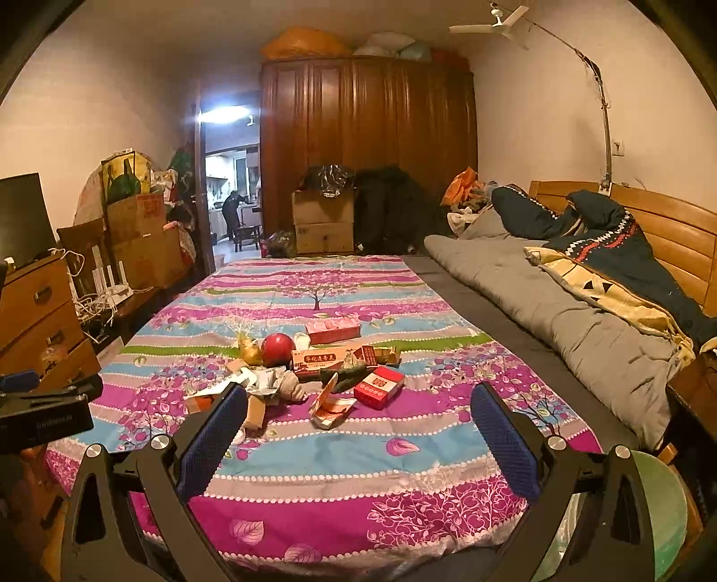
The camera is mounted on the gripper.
**Next: the spot at pixel (x=286, y=281) or the spot at pixel (x=336, y=126), which is closer to the camera? Return JSON.**
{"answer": "spot at pixel (x=286, y=281)"}

**Of the spot at pixel (x=231, y=156) and the spot at pixel (x=578, y=194), which one is farther from the camera? Return JSON.**
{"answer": "spot at pixel (x=231, y=156)"}

**Give the depth of the spot at pixel (x=299, y=282) relative to the camera. [millimeters] Return JSON.**
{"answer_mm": 1117}

**How big is the depth gap between the spot at pixel (x=174, y=102) and the spot at pixel (x=275, y=481)? [millimeters] Return JSON.**
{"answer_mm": 1385}

**If I drew a straight line from the spot at pixel (x=275, y=481) to the spot at pixel (x=174, y=102), how long would it be? [millimeters] Return JSON.**
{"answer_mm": 3097}

**Kindly provide the distance between the spot at pixel (x=578, y=194) and the spot at pixel (x=336, y=126). [millimeters] Return JSON.**
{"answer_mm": 1895}

